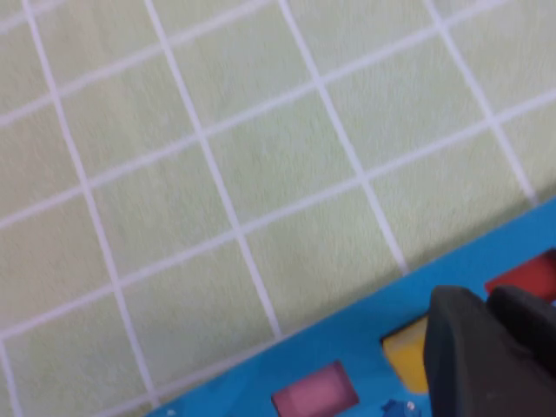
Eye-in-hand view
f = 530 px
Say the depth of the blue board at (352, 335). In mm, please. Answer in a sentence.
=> I'd say 165 millimetres.
